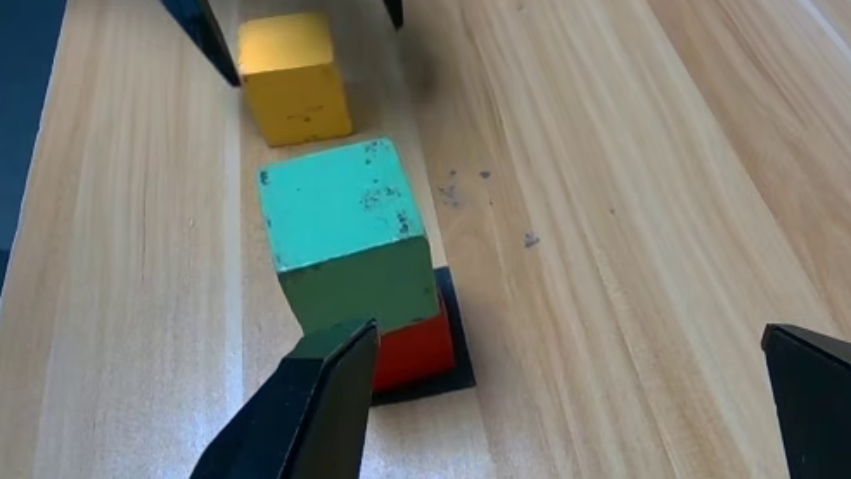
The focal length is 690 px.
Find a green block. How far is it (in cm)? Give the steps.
Position in the image: (345, 227)
Edges: (274, 260), (423, 225)
Size in pixels = √((423 - 274)² + (260 - 225)²) = 153 px
True size ≈ 3.7 cm
Distance = focal length × true size / size in pixels = 690 × 3.7 / 153 = 16.7 cm
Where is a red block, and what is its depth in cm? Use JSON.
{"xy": [417, 351], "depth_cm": 22.0}
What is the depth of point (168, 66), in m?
0.310
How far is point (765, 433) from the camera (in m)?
0.223
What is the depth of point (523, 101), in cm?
31.6
